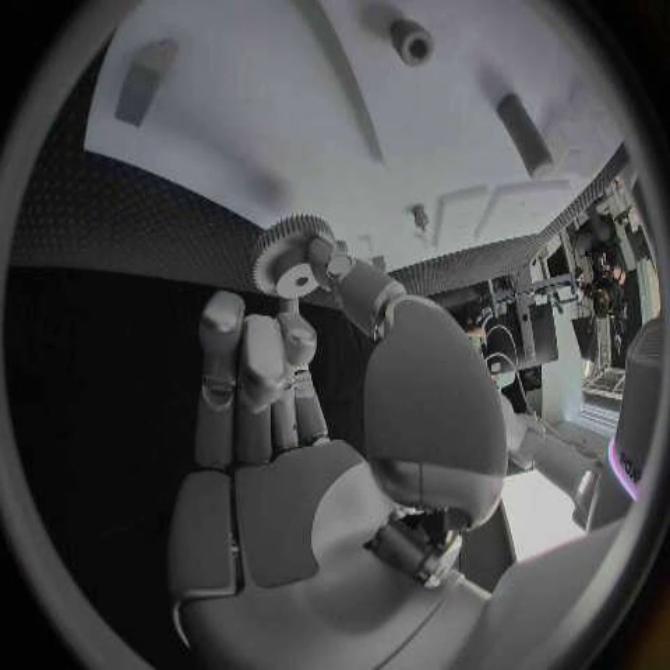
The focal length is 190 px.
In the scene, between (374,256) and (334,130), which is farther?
(374,256)

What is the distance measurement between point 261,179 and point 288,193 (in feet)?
0.081

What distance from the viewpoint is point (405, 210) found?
0.545 feet

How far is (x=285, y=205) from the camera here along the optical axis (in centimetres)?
14.2

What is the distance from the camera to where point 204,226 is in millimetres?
139

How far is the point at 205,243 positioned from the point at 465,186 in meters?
0.258

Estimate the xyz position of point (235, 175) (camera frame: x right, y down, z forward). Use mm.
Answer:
(-63, -85, 99)

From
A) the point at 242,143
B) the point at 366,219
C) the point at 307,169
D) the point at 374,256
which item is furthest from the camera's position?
the point at 374,256

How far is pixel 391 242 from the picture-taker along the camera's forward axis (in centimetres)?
23.1

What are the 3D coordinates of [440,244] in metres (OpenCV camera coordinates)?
(0.164, -0.107, 0.240)

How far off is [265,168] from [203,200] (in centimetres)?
5.6

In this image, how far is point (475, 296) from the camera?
1.154 m

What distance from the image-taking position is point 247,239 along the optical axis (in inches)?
6.97

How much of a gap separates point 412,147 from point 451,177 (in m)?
0.056

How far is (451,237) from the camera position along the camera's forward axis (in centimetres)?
21.9

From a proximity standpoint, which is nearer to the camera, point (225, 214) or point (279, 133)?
point (279, 133)

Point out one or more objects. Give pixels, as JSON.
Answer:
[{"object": "small gear", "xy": [293, 260]}]

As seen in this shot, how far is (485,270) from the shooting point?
40.3cm
